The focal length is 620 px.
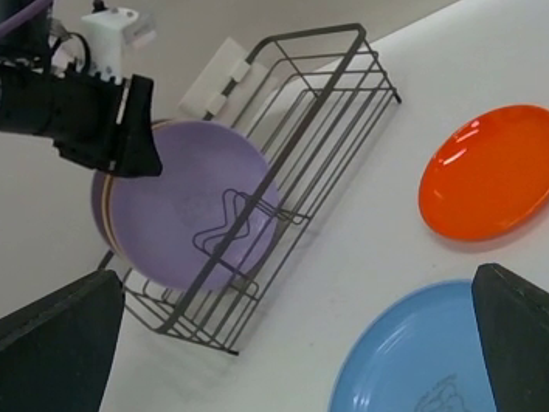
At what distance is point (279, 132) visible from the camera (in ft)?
2.891

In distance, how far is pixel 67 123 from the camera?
520 millimetres

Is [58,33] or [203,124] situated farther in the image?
[203,124]

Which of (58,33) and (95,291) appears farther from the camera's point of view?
(58,33)

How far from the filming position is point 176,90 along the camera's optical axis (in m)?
1.110

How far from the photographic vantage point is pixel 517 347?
0.114 meters

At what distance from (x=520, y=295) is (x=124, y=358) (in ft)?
2.621

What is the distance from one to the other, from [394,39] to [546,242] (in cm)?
44.9

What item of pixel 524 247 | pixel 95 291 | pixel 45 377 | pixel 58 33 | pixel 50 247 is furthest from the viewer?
pixel 50 247

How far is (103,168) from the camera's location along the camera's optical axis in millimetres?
570

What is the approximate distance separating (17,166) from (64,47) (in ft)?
1.697

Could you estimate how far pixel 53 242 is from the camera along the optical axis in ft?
3.367

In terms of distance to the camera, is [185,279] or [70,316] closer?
[70,316]

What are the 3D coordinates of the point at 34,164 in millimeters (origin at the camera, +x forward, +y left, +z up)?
(1033, 392, 68)

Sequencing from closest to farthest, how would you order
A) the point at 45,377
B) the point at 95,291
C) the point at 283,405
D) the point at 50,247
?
the point at 45,377
the point at 95,291
the point at 283,405
the point at 50,247

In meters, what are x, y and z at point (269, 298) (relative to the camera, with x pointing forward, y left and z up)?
(0.695, 0.005, -0.104)

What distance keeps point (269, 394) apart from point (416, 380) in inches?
7.00

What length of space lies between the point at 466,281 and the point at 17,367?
1.395 feet

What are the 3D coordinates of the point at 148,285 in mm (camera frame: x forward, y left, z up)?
(926, 186, -118)

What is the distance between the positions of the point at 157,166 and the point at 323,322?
0.229 m

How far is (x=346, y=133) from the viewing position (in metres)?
0.777

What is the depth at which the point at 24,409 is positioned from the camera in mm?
104

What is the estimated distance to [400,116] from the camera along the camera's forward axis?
0.717 metres
